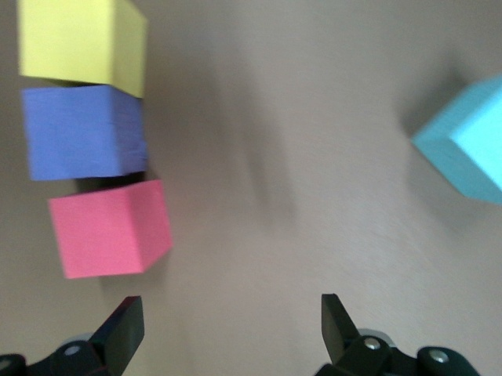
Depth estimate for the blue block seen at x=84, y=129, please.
20.1 centimeters
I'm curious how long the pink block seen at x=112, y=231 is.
8.1 centimeters
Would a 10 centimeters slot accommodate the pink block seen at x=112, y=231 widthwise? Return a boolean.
True
